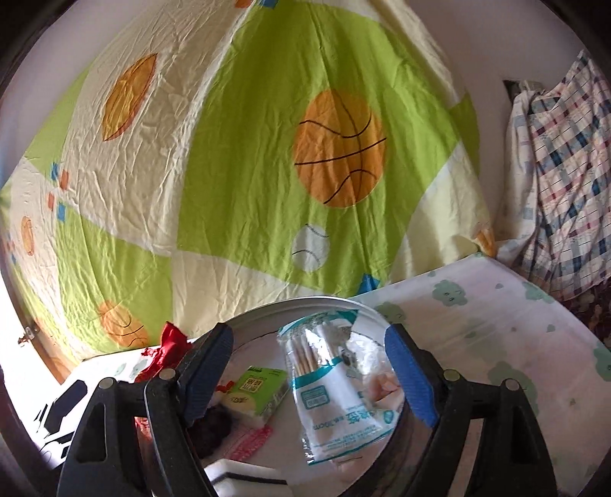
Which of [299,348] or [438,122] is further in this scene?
[438,122]

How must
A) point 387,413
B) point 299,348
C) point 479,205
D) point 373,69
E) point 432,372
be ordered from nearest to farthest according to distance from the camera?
point 432,372, point 387,413, point 299,348, point 373,69, point 479,205

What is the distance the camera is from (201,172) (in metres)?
0.290

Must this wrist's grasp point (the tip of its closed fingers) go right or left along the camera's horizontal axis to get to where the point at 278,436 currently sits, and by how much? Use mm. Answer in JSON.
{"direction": "left", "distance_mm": 28}

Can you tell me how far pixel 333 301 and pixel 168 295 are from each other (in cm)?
30.8

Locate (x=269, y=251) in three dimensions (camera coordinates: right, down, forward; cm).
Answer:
(-5.8, -1.7, 35.3)

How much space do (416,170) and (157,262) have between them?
428mm

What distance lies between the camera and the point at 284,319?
29.9cm

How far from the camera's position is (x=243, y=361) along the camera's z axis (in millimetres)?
280

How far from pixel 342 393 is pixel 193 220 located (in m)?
0.307

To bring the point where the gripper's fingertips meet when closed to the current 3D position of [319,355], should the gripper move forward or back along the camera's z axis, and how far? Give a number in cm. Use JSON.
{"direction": "forward", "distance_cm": 2.6}

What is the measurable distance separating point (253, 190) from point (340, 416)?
29.5 centimetres

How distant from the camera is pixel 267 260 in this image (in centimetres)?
35.8

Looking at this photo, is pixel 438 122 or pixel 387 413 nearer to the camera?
pixel 387 413

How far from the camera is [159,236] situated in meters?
0.317

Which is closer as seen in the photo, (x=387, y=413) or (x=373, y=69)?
(x=387, y=413)

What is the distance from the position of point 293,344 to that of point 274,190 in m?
0.223

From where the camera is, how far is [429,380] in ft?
0.226

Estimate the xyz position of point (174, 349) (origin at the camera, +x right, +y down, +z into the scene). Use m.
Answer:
(-0.106, 0.069, 0.155)

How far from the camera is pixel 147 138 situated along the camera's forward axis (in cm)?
25.7

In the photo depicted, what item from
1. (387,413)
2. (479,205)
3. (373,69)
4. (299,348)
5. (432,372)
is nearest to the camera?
(432,372)

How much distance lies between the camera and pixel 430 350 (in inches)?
8.35

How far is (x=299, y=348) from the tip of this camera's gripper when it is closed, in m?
0.045

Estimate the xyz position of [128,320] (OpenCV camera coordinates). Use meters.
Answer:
(-0.384, 0.123, 0.383)

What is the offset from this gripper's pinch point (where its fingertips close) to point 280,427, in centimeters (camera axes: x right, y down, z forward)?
(-2.8, 11.9, 5.3)

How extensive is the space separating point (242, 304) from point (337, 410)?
0.293m

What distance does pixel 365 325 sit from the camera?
0.749 ft
